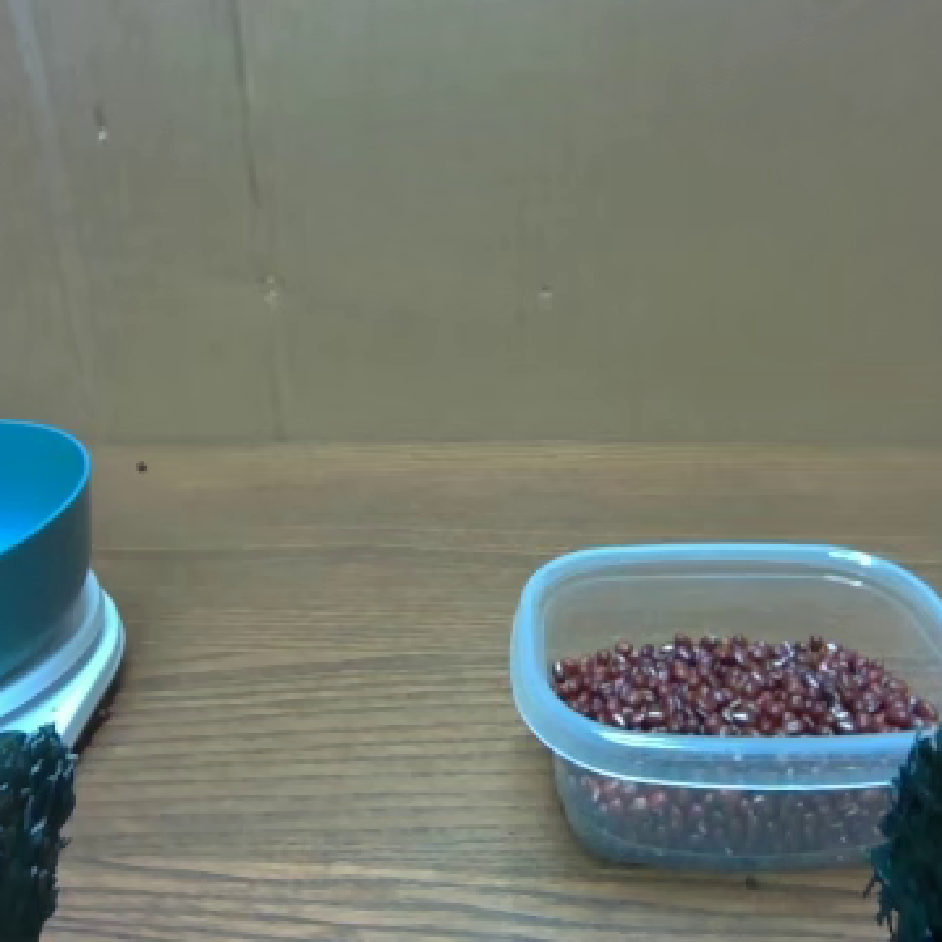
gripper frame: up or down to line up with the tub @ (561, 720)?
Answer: Down.
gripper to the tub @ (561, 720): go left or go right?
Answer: Right.
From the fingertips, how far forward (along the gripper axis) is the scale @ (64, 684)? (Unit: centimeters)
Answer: 21 centimeters.
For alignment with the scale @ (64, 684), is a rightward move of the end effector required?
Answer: No.
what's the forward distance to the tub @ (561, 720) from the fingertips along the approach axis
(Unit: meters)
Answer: 0.13 meters.
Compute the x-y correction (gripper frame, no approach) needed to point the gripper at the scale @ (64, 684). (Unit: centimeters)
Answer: 18 centimeters left, 16 centimeters down.
